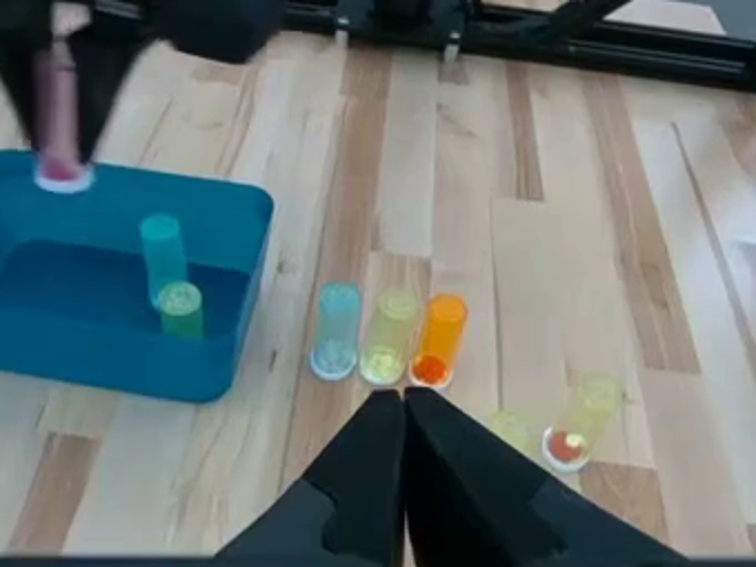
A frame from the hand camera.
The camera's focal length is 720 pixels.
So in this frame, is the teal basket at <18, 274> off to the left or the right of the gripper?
left

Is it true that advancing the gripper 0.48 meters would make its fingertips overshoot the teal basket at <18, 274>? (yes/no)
yes

